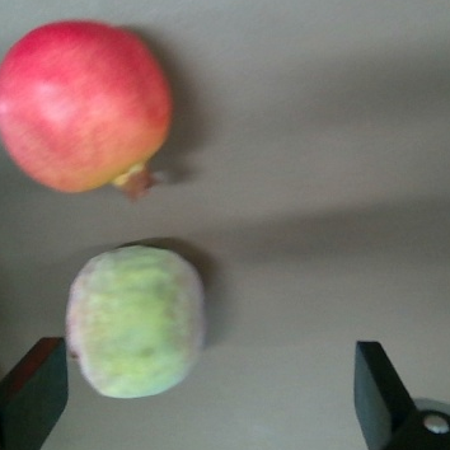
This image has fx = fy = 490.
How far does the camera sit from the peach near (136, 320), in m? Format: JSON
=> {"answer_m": 0.237}
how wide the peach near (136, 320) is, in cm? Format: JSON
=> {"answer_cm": 7.0}
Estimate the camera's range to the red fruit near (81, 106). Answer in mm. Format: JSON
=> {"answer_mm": 200}
